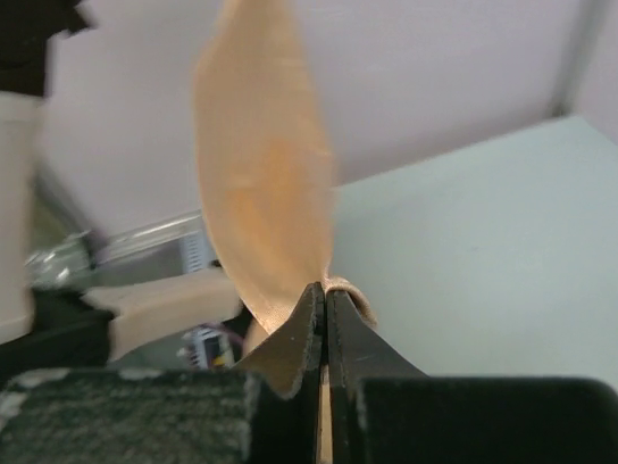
Input: Does the surface at 487,212 appear deeper in the image than the surface at 107,32? Return a boolean.
Output: True
Input: Does the surface at 414,309 appear deeper in the image than the surface at 442,102? Return a boolean.
Output: False
Input: What's the range from the camera to the surface at 506,286?
Output: 68.9 centimetres.
Input: What's the 3D distance the surface at 535,209 to the surface at 414,309?
Output: 30.7 centimetres.
Input: Now find how far the surface at 506,286 is from the surface at 487,212.
Output: 16.1 centimetres.
Input: What is the true 3D distance from the surface at 582,193 to the surface at 442,102?
Output: 31.6 centimetres.
Input: Work out how far the surface at 582,193 is from the camera's viewpoint.
Output: 79.0 centimetres.
